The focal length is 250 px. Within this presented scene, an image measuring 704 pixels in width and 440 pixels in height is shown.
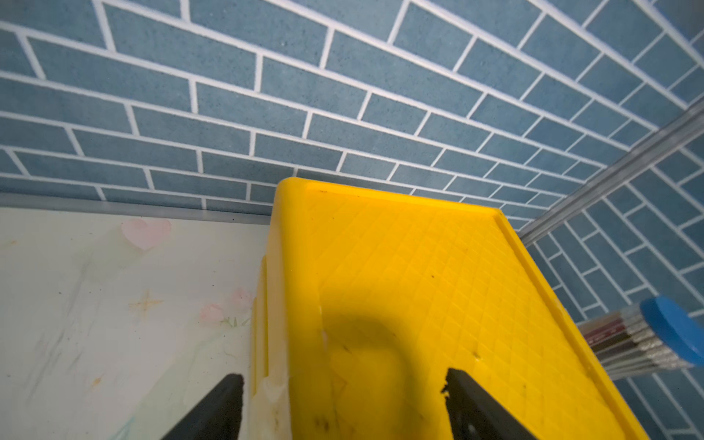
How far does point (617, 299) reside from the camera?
523mm

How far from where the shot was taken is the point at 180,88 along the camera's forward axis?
255 millimetres

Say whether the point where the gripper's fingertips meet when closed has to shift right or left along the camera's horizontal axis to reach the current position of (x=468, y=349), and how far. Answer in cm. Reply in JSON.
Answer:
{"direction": "right", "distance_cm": 6.2}

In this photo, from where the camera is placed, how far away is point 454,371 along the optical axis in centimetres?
9.0

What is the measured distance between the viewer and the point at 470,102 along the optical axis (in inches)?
13.18

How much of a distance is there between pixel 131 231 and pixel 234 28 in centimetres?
25.8

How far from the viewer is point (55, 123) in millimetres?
258

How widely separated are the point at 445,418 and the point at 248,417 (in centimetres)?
17.7

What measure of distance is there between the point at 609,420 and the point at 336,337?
0.159m

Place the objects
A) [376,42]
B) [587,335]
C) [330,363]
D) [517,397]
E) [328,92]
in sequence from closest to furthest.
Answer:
[330,363], [517,397], [376,42], [328,92], [587,335]

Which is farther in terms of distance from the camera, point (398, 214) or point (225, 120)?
point (225, 120)

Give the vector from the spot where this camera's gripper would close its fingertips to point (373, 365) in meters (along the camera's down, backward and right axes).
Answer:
(-0.001, -0.006, 0.012)

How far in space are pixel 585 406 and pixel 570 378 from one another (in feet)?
0.041

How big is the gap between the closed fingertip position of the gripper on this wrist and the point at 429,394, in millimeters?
39

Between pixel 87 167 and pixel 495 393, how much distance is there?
1.488ft

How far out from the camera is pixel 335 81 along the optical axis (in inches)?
11.01

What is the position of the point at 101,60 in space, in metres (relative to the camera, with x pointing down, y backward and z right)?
(-0.151, -0.226, -0.222)

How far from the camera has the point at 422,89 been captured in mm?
308

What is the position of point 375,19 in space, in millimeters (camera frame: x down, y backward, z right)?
(-199, -243, 31)

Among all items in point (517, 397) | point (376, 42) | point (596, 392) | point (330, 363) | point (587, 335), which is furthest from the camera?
point (587, 335)

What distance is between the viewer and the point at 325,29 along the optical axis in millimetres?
240

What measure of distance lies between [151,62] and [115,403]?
30.1cm

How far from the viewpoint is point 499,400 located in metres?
0.115

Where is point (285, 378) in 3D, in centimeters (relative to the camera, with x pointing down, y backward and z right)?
(5.0, -9.3, -2.2)

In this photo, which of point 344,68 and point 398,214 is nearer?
point 398,214

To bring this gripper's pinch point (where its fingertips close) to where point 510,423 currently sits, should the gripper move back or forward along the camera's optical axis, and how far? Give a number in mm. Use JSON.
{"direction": "back", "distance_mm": 29}

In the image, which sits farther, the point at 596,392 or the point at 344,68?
the point at 344,68
